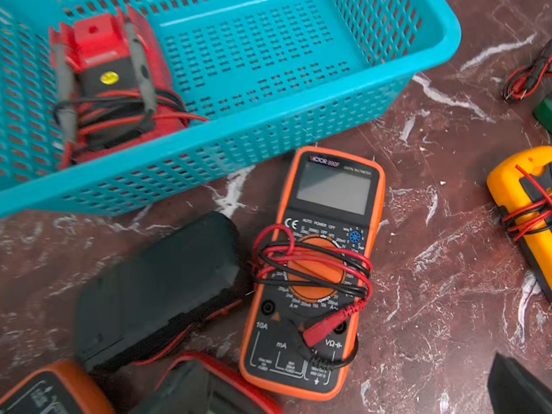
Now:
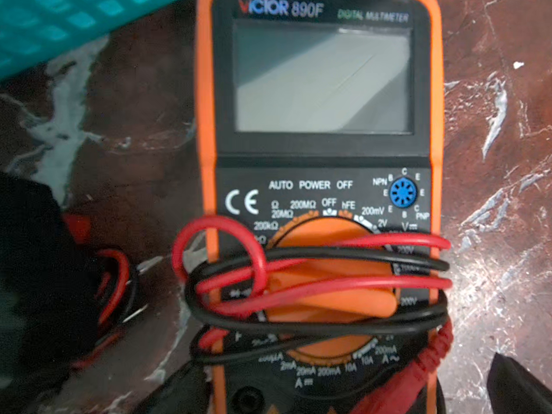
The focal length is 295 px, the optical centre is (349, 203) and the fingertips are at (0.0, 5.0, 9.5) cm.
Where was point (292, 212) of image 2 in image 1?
[308, 232]
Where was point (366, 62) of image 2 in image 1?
[352, 185]
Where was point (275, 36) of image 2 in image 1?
[319, 170]
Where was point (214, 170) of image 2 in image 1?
[284, 209]
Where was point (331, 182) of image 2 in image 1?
[326, 225]
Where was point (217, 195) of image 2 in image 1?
[282, 218]
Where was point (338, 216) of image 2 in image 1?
[326, 238]
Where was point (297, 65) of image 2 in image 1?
[325, 181]
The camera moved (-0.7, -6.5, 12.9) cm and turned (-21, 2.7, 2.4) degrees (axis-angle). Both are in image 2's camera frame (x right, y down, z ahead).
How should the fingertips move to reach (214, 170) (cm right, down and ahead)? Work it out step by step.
Same point in image 1: (284, 209)
Lens distortion: small
Corrected for the turn = (284, 209) rotated by (21, -2.7, -2.4) degrees = (263, 99)
Parallax in y = 99 - 170 = -71 px
Pixels from centre = 99 - 203 = -104 px
Depth = (focal length * move down - pixels from centre * move ahead) / parallax = (295 * (-6.5) - (-104) * 12.9) / (-71) = (-1917.5 - (-1341.6)) / (-71) = -575.9 / (-71) = 8.1 cm
Right of the camera = (x - centre x) * depth / focal length = (214 - 349) * 8.1 / 295 = -3.7 cm
Down from the camera = (y - centre y) * depth / focal length = (170 - 203) * 8.1 / 295 = -0.9 cm
From the fingertips = (right, down, depth) - fingertips = (-3.7, -0.9, 8.1) - (0.0, 5.0, 9.5) = (-3.7, -5.9, -1.4) cm
Between the fingers? no
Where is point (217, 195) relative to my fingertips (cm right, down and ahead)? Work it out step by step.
Same point in image 1: (282, 218)
Lens distortion: small
Corrected for the turn = (282, 218) rotated by (21, -2.7, -2.4) degrees = (262, 110)
Parallax in y = 110 - 195 = -85 px
Pixels from centre = 110 - 203 = -93 px
Depth = (focal length * move down - pixels from centre * move ahead) / parallax = (295 * (-6.5) - (-93) * 12.9) / (-85) = (-1917.5 - (-1199.7)) / (-85) = -717.8 / (-85) = 8.4 cm
Right of the camera = (x - centre x) * depth / focal length = (217 - 349) * 8.4 / 295 = -3.8 cm
Down from the camera = (y - centre y) * depth / focal length = (195 - 203) * 8.4 / 295 = -0.2 cm
From the fingertips = (right, down, depth) - fingertips = (-3.8, -0.2, 8.4) - (0.0, 5.0, 9.5) = (-3.8, -5.2, -1.1) cm
Between the fingers? no
